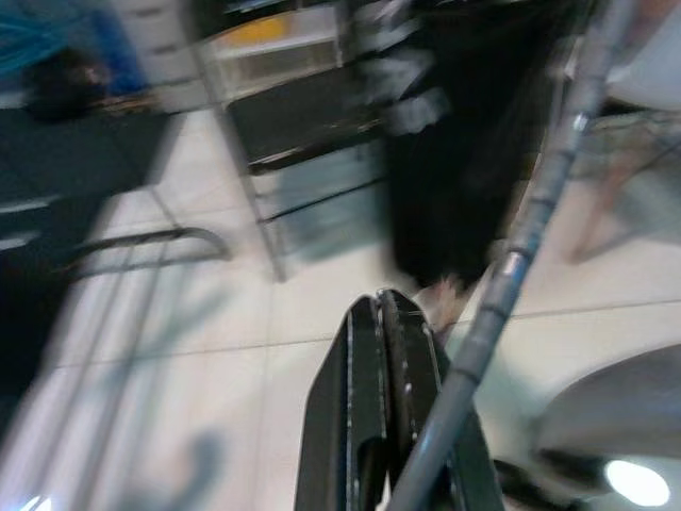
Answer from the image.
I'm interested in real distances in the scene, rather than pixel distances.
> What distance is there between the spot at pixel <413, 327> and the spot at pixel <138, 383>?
106.8 cm.
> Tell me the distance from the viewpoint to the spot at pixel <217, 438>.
89.2 cm.
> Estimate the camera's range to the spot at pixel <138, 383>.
98.7 cm.
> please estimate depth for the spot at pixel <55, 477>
88.8 cm.
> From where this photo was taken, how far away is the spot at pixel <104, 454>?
90.1 cm.
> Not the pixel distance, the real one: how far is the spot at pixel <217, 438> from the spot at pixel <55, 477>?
34.9 cm.
